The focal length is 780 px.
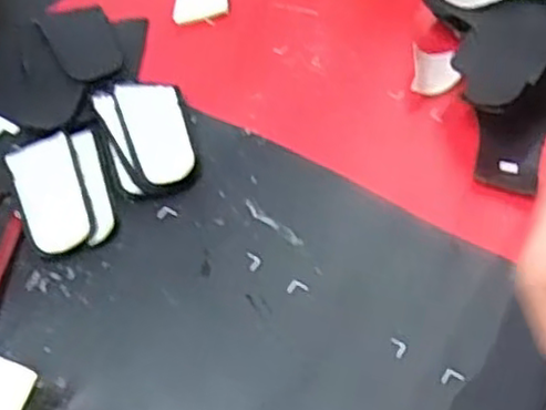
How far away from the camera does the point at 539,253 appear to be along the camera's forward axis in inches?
8.55

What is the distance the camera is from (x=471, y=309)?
31.3 cm

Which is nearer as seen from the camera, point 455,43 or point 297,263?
point 297,263

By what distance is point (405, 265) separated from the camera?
1.083ft

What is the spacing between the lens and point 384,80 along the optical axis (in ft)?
1.31

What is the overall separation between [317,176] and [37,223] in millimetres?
127

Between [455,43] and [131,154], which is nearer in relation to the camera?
[131,154]

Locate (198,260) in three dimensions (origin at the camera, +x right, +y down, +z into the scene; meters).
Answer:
(-0.032, 0.024, 0.334)

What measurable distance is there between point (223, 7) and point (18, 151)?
0.473ft

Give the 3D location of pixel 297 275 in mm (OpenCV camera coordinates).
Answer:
(10, 29, 327)

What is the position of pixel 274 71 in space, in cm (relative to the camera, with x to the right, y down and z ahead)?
(0.1, -7.0, 41.1)

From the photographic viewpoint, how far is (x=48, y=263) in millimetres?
336

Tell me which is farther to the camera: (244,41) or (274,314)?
(244,41)

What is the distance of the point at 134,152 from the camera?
366mm

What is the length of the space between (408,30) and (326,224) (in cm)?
13.9

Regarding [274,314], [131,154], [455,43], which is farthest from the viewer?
[455,43]

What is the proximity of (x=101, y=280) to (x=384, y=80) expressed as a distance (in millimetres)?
175

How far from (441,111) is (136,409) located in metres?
0.20

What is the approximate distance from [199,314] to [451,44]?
0.662 feet

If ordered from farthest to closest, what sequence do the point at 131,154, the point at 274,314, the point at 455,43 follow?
the point at 455,43 > the point at 131,154 > the point at 274,314

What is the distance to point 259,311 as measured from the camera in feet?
1.05

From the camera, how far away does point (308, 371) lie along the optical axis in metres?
0.30

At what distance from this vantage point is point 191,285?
32.7cm
